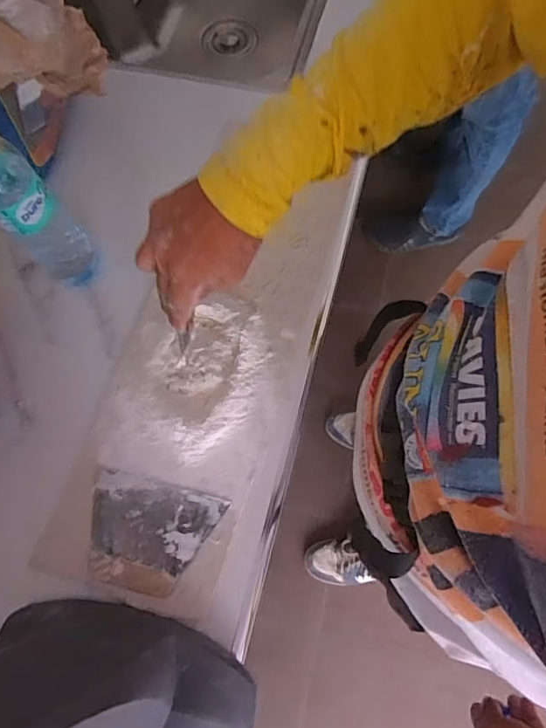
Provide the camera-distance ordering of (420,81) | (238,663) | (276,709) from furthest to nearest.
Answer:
1. (276,709)
2. (238,663)
3. (420,81)

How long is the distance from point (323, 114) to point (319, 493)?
46.18 inches

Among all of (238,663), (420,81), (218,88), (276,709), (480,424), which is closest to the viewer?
(480,424)

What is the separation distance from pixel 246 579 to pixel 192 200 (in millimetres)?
361

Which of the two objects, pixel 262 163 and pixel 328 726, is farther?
pixel 328 726

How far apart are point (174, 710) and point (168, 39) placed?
113.6 cm

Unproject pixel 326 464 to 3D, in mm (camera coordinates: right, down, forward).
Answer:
(151, 283, 1420)

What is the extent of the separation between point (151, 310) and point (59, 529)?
0.823 ft

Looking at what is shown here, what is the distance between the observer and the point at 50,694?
0.29 meters

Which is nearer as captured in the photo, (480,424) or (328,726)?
(480,424)

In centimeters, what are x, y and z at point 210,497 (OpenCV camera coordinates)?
(-6.4, 13.7, 51.8)

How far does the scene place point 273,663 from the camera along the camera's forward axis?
131.1 cm

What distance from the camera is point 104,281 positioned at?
0.60 metres

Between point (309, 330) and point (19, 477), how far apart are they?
0.35m

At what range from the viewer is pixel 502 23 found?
0.31 metres

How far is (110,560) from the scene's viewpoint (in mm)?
501

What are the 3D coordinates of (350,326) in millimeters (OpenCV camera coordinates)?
(243, -117, 1570)

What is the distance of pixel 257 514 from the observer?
522 millimetres

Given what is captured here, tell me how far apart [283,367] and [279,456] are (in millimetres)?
97

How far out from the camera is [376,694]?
4.315 feet

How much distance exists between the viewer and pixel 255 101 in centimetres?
71.5

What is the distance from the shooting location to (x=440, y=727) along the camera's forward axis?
128.6 centimetres
